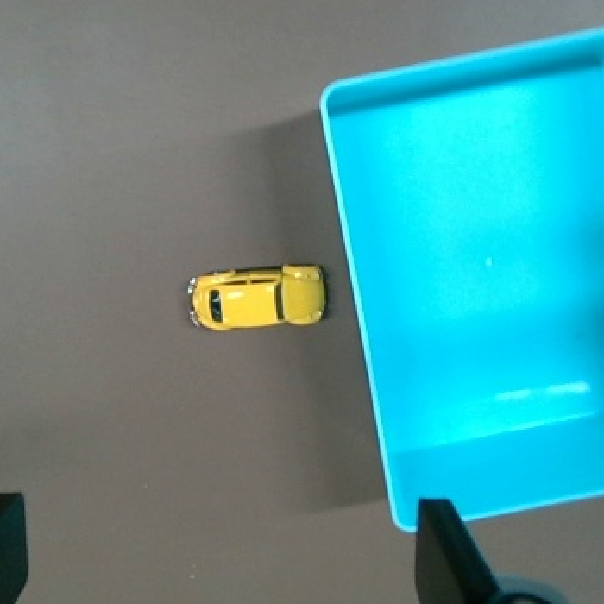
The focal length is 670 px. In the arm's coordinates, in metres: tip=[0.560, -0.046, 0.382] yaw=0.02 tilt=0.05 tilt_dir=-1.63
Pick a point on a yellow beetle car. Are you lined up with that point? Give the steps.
Yellow beetle car: at (257, 297)
Spot straight below the gripper: (255, 263)
Gap right in the image ≈ 0.003 m
Gap up in the image ≈ -0.022 m
Image right, in the arm's axes = (cos(yaw), sin(yaw)) = (cos(0.02), sin(0.02)) = (1.000, 0.020)
Image up, in the arm's axes = (-sin(yaw), cos(yaw)) = (-0.020, 1.000)
Move = gap right × image right + gap up × image up = 0.003 × (1.000, 0.020) + (-0.022) × (-0.020, 1.000) = (0.003, -0.022) m
New position = tip + move = (0.560, -0.046) + (0.003, -0.022) = (0.563, -0.068) m
Length of the move = √(0.003² + (-0.022)²) = 0.022 m
Lined up (within 0.02 m)? 0.022 ≥ 0.02, so no
